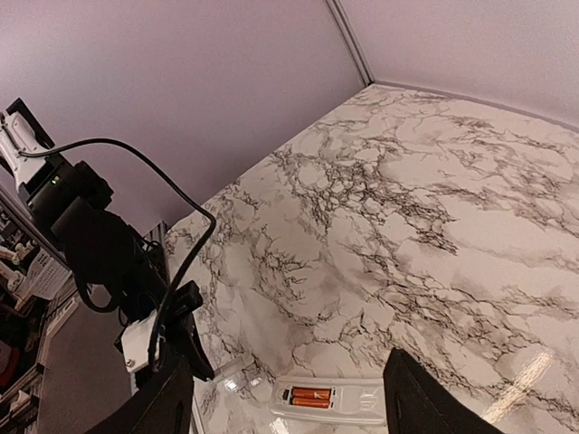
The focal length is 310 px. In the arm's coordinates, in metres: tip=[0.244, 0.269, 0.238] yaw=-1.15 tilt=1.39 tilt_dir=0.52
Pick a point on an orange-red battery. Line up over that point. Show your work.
Orange-red battery: pixel (298, 392)
Going straight down, the gripper lands: below the image
Gap right in the image: about -0.092 m
Gap up in the image: about 0.072 m
Image right, in the arm's axes = (cos(yaw), sin(yaw)) = (cos(-1.15), sin(-1.15)) = (0.408, -0.913)
Image up, in the arm's axes = (-sin(yaw), cos(yaw)) = (0.913, 0.408)
Move = gap right * image right + gap up * image up = -0.092 * (0.408, -0.913) + 0.072 * (0.913, 0.408) = (0.028, 0.113) m
New position = tip + move = (0.244, 0.269) + (0.028, 0.113) = (0.272, 0.382) m
Distance to move = sqrt(0.028^2 + 0.113^2) = 0.116 m
Lined up already (within 0.02 m)? 0.116 >= 0.02, so no
